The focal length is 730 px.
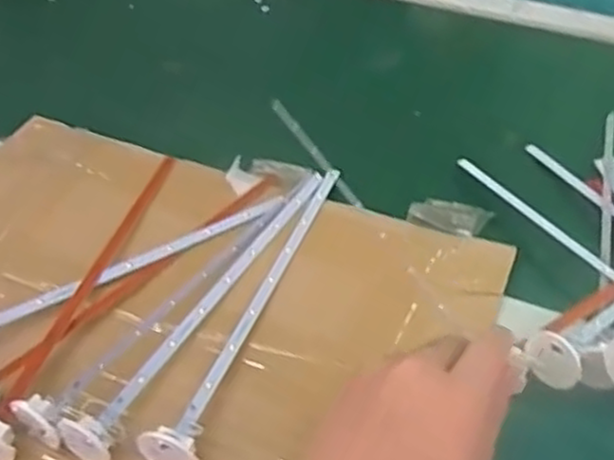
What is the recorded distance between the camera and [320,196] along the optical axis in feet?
2.02

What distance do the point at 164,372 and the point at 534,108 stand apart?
0.44 m

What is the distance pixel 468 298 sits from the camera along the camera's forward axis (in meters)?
0.54

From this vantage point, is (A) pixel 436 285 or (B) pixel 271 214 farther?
(B) pixel 271 214

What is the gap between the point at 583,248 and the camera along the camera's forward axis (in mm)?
547

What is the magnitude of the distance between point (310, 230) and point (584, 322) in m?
0.22

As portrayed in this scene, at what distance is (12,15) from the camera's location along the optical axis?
88.8cm

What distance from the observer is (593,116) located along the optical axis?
27.43 inches

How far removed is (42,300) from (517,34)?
562mm

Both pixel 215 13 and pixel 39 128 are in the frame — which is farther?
pixel 215 13

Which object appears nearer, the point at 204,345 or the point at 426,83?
the point at 204,345

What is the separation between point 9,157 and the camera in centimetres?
66.9

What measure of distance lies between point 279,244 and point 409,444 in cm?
26.9

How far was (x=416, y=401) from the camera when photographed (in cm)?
33.8

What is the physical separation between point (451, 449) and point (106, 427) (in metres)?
0.23

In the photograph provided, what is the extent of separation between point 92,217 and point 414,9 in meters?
0.46

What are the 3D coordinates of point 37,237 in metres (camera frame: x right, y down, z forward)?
(-0.216, 0.006, 0.600)

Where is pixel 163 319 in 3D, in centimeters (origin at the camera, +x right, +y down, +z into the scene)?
(-10.2, 6.4, 52.8)

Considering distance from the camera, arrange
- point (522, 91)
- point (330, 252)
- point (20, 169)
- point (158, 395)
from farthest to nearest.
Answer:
point (522, 91)
point (20, 169)
point (330, 252)
point (158, 395)

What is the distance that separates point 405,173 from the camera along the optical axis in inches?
26.45

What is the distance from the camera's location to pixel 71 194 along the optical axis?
2.070 ft

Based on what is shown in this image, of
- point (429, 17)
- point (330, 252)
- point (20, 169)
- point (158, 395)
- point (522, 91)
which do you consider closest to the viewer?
point (158, 395)

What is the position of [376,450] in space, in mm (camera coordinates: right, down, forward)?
(33, 103, 342)
